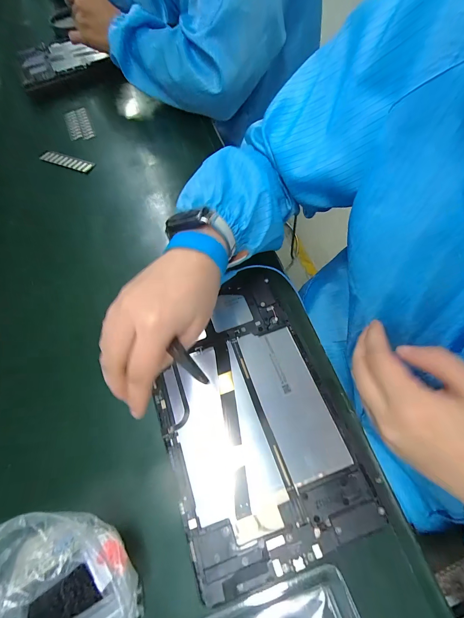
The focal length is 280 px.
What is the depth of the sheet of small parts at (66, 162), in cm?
46.1
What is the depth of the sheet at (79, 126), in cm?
51.0
